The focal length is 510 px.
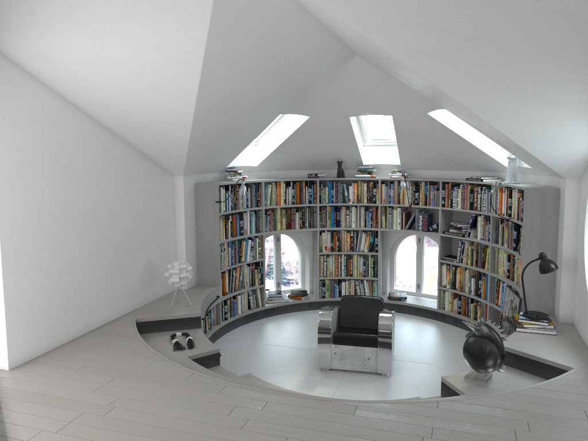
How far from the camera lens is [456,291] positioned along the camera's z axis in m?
7.09

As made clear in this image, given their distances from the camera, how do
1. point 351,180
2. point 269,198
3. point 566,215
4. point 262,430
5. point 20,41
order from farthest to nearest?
point 351,180 > point 269,198 > point 566,215 > point 20,41 > point 262,430

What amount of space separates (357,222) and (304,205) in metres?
0.92

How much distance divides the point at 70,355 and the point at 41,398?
81cm

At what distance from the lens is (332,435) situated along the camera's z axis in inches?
125

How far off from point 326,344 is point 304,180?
9.16ft

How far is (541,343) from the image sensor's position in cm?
466

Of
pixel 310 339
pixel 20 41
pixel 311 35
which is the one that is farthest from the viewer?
pixel 310 339

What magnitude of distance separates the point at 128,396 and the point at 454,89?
3.27 m

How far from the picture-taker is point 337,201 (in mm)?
7850

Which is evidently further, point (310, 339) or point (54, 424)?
point (310, 339)

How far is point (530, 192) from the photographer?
17.8 ft

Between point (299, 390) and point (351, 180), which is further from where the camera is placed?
point (351, 180)

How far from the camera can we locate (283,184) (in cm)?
763

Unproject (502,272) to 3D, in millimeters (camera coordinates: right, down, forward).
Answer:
(2592, 837, 6338)

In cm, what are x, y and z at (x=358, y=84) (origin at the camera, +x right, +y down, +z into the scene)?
(79, -149, 626)

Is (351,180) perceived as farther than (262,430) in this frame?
Yes

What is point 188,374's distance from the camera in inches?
160

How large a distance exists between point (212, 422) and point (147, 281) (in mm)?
2947

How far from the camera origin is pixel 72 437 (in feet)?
10.4

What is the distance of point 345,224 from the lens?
8000 millimetres

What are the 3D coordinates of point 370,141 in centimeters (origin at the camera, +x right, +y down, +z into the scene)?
(117, -98, 782)

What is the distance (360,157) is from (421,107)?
1710 mm
